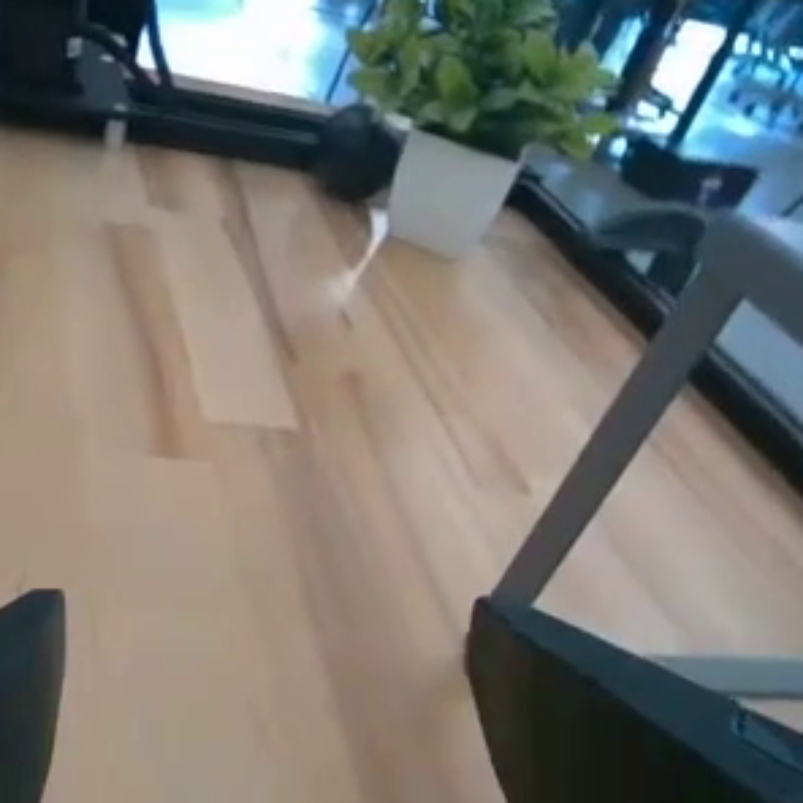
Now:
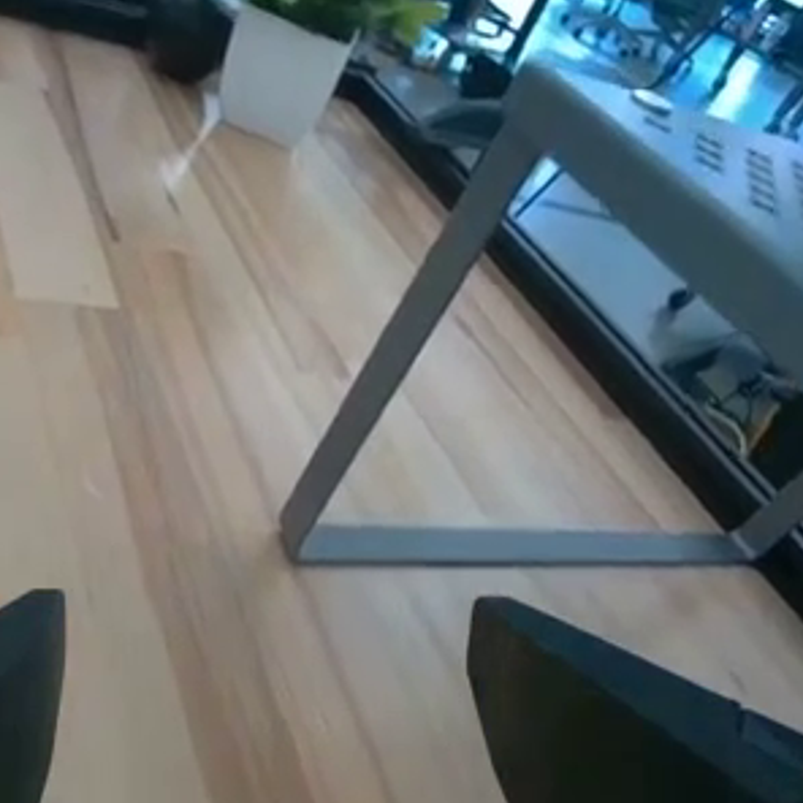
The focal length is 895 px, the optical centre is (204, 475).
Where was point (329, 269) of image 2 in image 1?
[503, 382]
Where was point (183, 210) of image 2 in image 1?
[356, 328]
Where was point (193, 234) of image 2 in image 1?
[367, 352]
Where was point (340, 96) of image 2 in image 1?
[507, 206]
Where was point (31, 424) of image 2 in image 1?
[220, 545]
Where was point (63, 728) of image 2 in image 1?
out of view
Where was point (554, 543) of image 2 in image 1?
[761, 672]
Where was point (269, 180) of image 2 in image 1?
[439, 294]
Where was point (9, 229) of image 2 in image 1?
[194, 355]
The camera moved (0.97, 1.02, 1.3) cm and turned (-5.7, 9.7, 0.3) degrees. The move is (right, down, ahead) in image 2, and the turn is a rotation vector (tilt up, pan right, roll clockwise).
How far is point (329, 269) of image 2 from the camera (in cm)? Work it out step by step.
Same point in image 1: (503, 382)
Lens distortion: small
Corrected for the turn = (503, 382) rotated by (5.7, -9.7, -0.3) degrees = (345, 295)
Disparity in y = 295 - 269 = 26 px
Pixels from centre = 295 - 475 = -180 px
Depth = (focal length * move down - pixels from centre * move ahead) / disparity = (895 * 1.02 - (-180) * 1.3) / 26 = (912.9 - (-234)) / 26 = 1146.9 / 26 = 44.1 cm
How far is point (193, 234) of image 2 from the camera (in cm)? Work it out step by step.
Same point in image 1: (367, 352)
Lens distortion: small
Corrected for the turn = (367, 352) rotated by (5.7, -9.7, -0.3) degrees = (214, 262)
Disparity in y = 262 - 234 = 28 px
Pixels from centre = 262 - 475 = -213 px
Depth = (focal length * move down - pixels from centre * move ahead) / disparity = (895 * 1.02 - (-213) * 1.3) / 28 = (912.9 - (-276.9)) / 28 = 1189.8 / 28 = 42.5 cm
